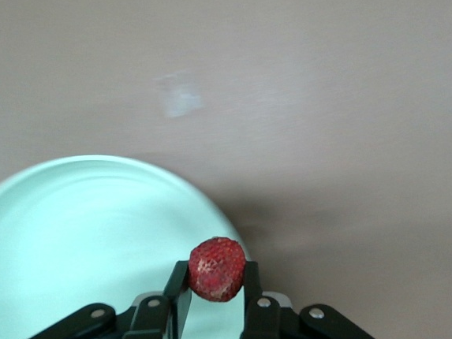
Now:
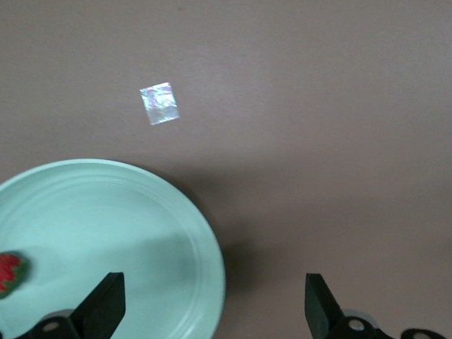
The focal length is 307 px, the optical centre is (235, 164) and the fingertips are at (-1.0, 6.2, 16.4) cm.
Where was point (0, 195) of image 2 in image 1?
[2, 197]
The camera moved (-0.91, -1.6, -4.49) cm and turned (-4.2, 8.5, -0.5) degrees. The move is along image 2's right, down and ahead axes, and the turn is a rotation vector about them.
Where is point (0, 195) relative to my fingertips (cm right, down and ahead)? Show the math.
Same point in image 1: (2, 197)
Lens distortion: small
With the camera's turn undone = (2, 197) rotated by (4.2, -8.5, 0.5) degrees = (-78, 175)
Disparity in x = -78 - 0 = -78 px
Pixels from centre = -78 - 235 = -313 px
Depth = (focal length × move right - pixels from centre × move ahead) / disparity = (307 × (-0.91) - (-313) × (-4.49)) / (-78) = (-279.37 - 1405.37) / (-78) = -1684.74 / (-78) = 21.6 cm
Right of the camera ≈ -16.7 cm
Down from the camera ≈ 2.2 cm
Offset = (right, down, depth) - fingertips = (-16.7, 2.2, 21.6) - (-1.0, 6.2, 16.4) = (-15.7, -4.0, 5.2) cm
Between the fingers? no
